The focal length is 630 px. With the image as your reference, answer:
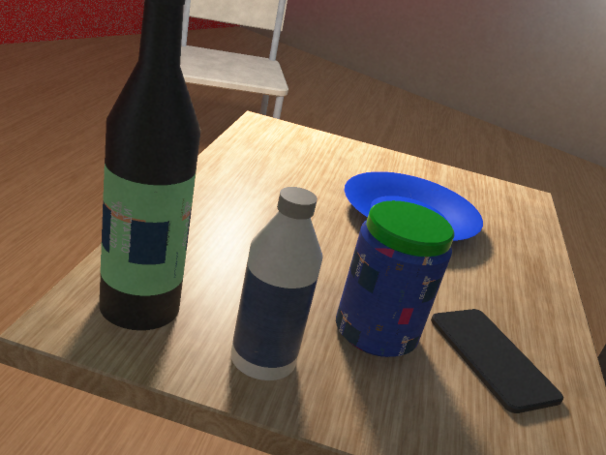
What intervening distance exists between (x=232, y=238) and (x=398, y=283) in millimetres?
253

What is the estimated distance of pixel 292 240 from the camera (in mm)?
492

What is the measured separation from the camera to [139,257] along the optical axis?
1.748ft

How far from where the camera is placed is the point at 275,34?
2.65 meters

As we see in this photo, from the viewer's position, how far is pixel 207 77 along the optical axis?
7.611ft

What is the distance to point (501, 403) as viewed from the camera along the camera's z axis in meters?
0.58

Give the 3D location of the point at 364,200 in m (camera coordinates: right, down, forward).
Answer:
(0.087, -0.037, 0.889)

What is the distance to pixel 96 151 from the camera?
104.76 inches

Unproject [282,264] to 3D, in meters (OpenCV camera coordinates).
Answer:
(-0.016, 0.029, 0.492)

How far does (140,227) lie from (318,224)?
33.8 centimetres

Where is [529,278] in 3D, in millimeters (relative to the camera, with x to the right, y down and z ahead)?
(289, 65, 805)

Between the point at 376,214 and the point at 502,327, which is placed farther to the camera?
the point at 502,327

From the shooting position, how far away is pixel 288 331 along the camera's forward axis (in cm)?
52.6

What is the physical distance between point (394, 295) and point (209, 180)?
0.39 metres

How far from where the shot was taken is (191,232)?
29.08 inches

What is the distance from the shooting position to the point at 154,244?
1.737 feet

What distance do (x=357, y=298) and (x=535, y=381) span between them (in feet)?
0.64

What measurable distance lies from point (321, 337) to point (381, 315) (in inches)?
2.81

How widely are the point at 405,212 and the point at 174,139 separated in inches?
8.91
